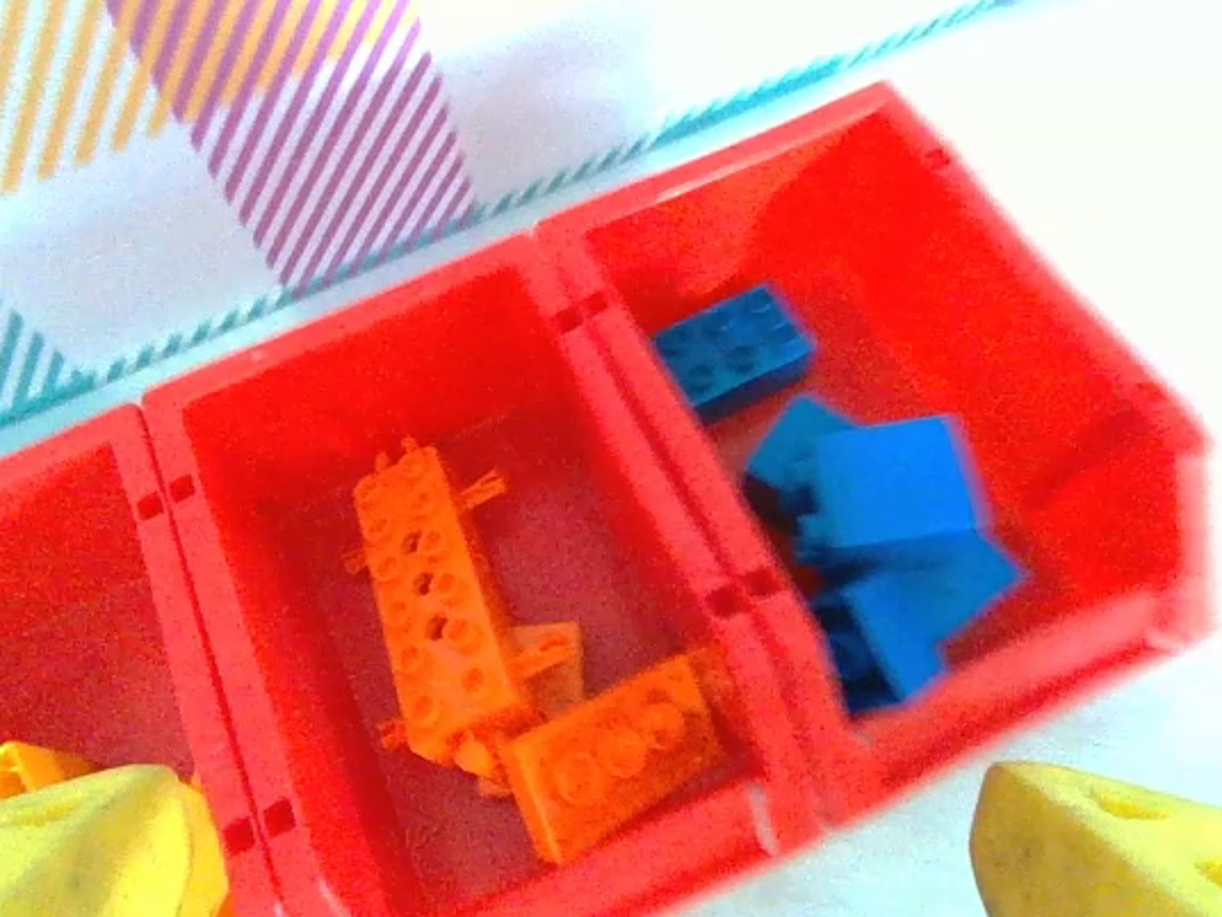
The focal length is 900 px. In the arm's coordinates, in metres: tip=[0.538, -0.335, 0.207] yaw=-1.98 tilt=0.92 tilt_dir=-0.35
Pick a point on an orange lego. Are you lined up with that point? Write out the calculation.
Orange lego: pixel (612, 758)
Going straight down, the gripper lands at: (619, 880)
Gap right in the picture ≈ -0.002 m
Gap up in the picture ≈ 0.030 m
Picture right, in the arm's axes = (cos(yaw), sin(yaw)) = (cos(-1.98), sin(-1.98)) = (-0.398, -0.917)
Picture up, in the arm's axes = (-sin(yaw), cos(yaw)) = (0.917, -0.398)
Move = gap right × picture right + gap up × picture up = -0.002 × (-0.398, -0.917) + 0.030 × (0.917, -0.398) = (0.028, -0.010) m
Goal = tip + move = (0.538, -0.335) + (0.028, -0.010) = (0.566, -0.345) m
Distance to move = √(0.028² + (-0.010)²) = 0.030 m
Lined up (within 0.02 m)? 0.030 ≥ 0.02, so no
